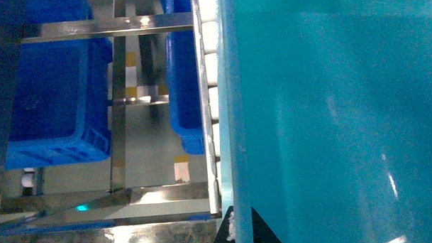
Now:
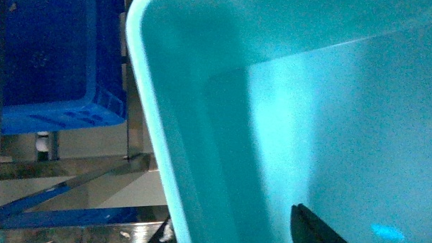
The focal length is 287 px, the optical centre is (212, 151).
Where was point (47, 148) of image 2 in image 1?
[32, 184]
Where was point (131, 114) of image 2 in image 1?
[115, 152]
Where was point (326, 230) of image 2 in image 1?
on the gripper
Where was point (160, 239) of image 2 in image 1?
on the gripper
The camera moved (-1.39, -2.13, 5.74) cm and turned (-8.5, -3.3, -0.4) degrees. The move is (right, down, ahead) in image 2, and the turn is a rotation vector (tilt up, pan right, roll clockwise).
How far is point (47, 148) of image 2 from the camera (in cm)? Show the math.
Same point in image 1: (32, 184)
Lens distortion: small
With the camera's turn undone = (32, 184) rotated by (8.5, 3.3, 0.4) degrees = (55, 140)
Disparity in x = 55 − 47 = 8 px, too small to triangulate
Depth ≈ 65.2 cm
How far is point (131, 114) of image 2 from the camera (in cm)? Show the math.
Same point in image 1: (115, 152)
Lens distortion: small
With the camera's turn undone = (115, 152) rotated by (8.5, 3.3, 0.4) degrees = (132, 109)
Disparity in y = 109 − 114 = -5 px, too small to triangulate
Depth ≈ 57.5 cm
